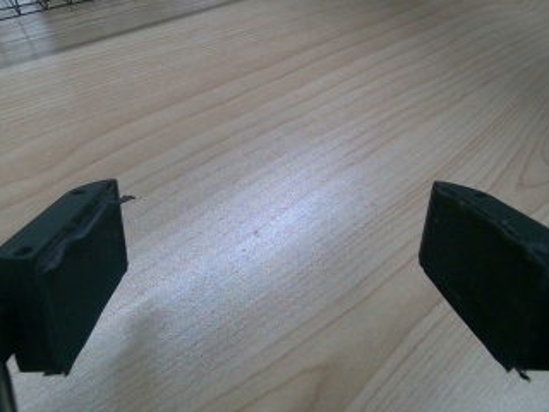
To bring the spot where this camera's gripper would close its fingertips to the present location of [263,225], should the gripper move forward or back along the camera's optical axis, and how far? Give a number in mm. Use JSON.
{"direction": "forward", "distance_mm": 42}

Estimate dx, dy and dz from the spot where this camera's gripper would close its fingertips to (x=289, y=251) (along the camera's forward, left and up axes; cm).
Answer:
(3.8, -0.3, -1.6)

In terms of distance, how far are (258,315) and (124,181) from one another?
3.04 inches

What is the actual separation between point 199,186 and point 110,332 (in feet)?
0.218

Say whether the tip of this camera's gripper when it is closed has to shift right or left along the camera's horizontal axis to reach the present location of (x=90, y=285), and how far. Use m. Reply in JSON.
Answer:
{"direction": "left", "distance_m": 0.042}

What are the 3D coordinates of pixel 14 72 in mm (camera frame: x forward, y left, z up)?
(169, 124, 63)

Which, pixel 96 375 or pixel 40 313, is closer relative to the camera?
pixel 40 313

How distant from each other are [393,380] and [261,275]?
5.9 cm

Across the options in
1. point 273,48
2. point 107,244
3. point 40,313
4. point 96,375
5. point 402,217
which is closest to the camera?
point 40,313

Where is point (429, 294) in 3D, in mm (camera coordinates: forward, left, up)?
(153, -62, -35)

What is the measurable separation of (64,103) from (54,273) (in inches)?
5.17

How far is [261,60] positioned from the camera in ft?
0.680

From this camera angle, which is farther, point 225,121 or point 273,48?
point 273,48

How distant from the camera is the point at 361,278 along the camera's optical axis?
0.494 feet

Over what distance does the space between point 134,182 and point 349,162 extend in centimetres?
9.9

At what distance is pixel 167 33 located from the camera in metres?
0.204

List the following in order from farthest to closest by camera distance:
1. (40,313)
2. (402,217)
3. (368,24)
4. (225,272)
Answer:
(368,24) → (402,217) → (225,272) → (40,313)

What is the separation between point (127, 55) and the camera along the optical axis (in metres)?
0.189

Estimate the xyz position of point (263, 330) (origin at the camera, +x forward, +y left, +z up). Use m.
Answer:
(0.132, 0.004, -0.044)

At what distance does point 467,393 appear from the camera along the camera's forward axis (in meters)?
0.135

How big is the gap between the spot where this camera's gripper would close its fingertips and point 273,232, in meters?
0.042

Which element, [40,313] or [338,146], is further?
[338,146]

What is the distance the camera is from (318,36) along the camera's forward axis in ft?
0.753

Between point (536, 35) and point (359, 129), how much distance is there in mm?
194

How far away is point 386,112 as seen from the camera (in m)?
0.206

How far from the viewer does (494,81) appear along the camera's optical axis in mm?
241

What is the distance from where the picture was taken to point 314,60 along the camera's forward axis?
21.6 centimetres
